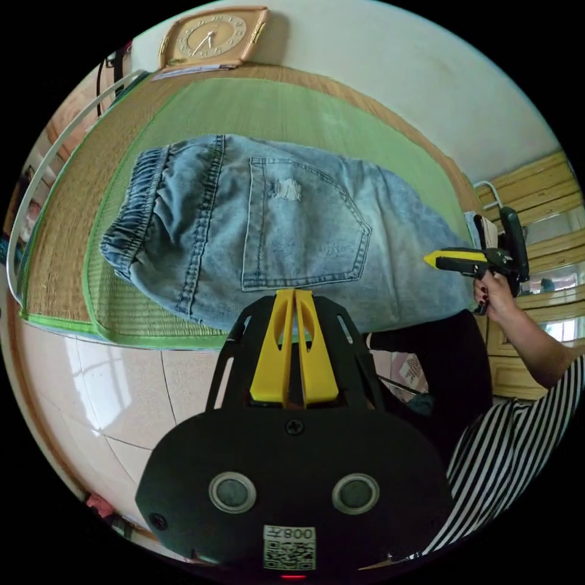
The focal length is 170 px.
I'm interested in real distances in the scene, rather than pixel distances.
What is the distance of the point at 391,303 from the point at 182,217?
1.384 feet

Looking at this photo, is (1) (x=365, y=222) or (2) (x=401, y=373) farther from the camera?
(2) (x=401, y=373)

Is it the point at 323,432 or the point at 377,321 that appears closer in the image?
the point at 323,432

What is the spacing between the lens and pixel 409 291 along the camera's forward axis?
14.52 inches

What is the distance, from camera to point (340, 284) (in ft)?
1.022

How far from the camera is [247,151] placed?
260mm

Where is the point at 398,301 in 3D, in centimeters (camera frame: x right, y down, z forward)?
(23.6, 0.6, 35.2)

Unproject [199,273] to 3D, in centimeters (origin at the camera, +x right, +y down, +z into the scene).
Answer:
(-14.1, -3.8, 22.8)

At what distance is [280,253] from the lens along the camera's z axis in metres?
0.276

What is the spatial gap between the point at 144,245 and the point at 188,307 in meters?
0.121

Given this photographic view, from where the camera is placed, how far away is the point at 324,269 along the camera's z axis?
30.9 cm

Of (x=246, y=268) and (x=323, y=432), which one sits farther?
(x=246, y=268)

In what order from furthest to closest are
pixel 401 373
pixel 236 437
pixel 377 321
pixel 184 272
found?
1. pixel 401 373
2. pixel 377 321
3. pixel 184 272
4. pixel 236 437

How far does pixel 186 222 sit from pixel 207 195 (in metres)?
0.056

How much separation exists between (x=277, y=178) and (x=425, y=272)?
1.463 feet

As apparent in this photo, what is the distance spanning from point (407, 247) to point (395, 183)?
0.686 feet

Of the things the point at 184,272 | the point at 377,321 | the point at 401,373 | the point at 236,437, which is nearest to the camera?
the point at 236,437

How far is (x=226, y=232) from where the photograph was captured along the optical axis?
0.804ft

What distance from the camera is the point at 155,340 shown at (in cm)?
23.2

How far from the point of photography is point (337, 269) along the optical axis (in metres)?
0.315

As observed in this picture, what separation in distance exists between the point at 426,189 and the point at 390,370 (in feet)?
4.750

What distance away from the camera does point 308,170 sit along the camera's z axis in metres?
0.292

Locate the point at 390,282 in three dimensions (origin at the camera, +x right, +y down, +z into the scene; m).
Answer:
(0.205, -0.037, 0.336)
